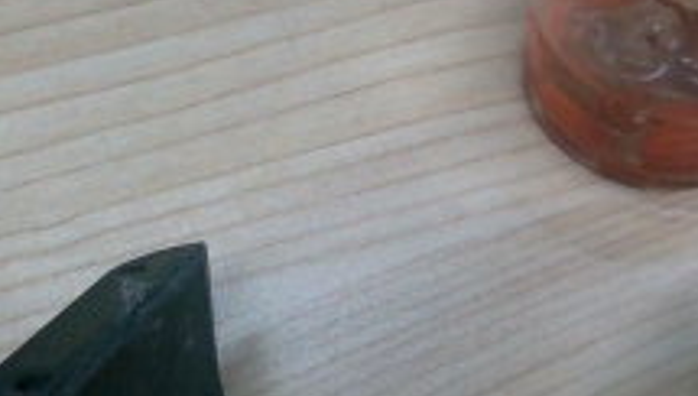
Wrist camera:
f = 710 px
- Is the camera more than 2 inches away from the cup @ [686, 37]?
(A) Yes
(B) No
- A
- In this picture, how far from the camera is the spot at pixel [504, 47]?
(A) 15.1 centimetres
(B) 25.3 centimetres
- A
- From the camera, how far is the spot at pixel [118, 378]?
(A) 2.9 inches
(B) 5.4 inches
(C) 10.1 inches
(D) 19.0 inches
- A
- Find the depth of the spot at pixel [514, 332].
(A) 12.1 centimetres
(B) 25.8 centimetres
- A
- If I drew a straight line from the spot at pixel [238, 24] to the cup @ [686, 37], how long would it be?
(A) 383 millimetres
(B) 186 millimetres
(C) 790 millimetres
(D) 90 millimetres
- D
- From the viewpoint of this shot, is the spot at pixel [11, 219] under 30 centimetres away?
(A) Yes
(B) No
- A
